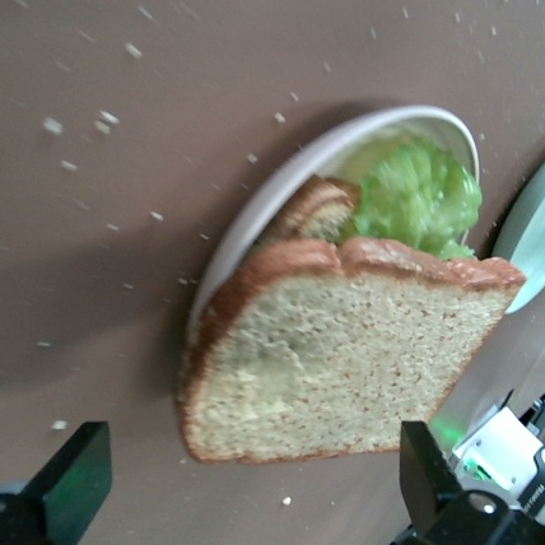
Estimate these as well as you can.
Which of the top slice @ 348,360 or the lettuce @ 417,194 is nearest the gripper's fingertips? Reply in plain English. Pretty sure it's the top slice.
how far r the fingers from the plate @ 259,208
Reply in plain English. About 0.082 m.
